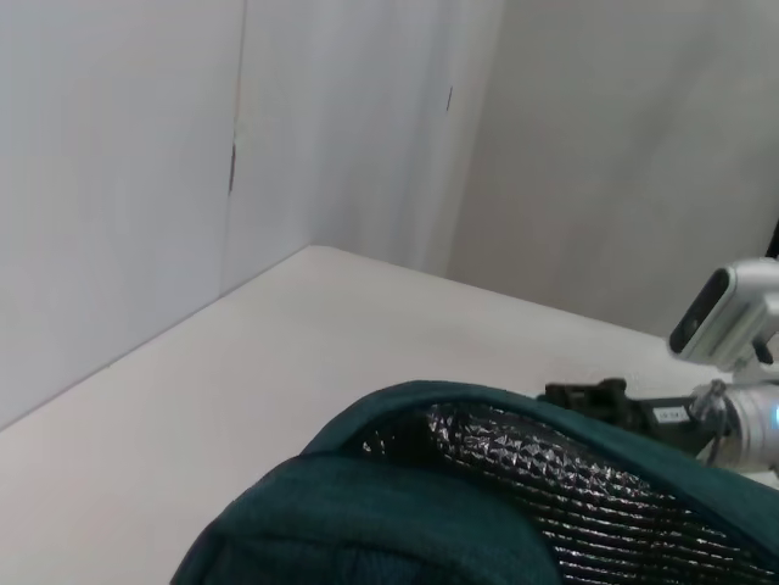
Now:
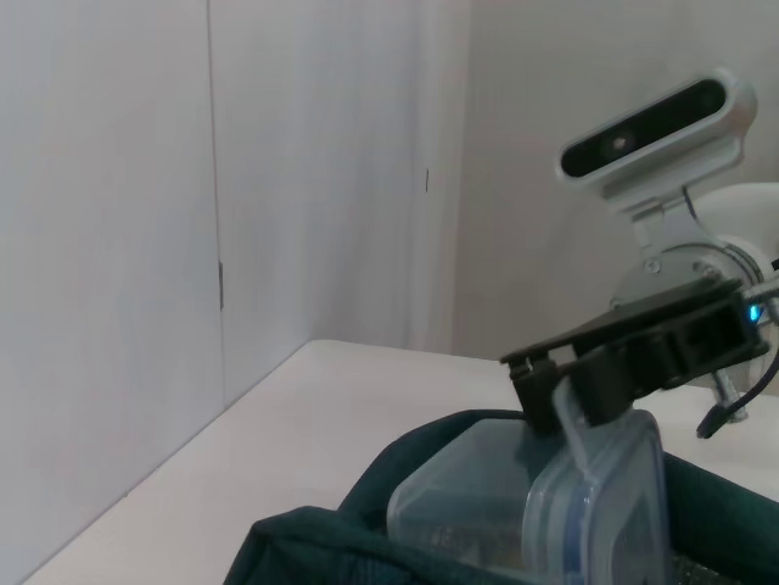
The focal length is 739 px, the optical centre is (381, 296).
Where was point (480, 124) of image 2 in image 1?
[509, 54]
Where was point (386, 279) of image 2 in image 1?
[392, 198]
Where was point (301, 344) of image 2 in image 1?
[301, 247]
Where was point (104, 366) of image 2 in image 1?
[106, 232]
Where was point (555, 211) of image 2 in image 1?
[571, 155]
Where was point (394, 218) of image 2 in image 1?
[410, 137]
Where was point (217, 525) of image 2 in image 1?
[200, 403]
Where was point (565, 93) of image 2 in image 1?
[601, 33]
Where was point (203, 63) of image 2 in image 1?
out of view
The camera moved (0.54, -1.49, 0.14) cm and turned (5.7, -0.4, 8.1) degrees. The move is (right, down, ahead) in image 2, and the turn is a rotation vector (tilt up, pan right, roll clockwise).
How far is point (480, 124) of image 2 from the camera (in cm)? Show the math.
Match in image 1: (509, 54)
Lens distortion: small
With the camera's turn undone = (509, 54) rotated by (-5.7, 0.4, -8.1) degrees = (481, 117)
Parallax in y = 117 - 124 = -7 px, too small to triangulate
Estimated depth ~ 176.1 cm
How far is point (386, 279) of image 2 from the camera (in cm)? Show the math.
Match in image 1: (392, 198)
Lens distortion: small
With the camera's turn undone = (392, 198) rotated by (-5.7, 0.4, -8.1) degrees = (388, 271)
Parallax in y = 271 - 279 = -8 px, too small to triangulate
Estimated depth ~ 121.8 cm
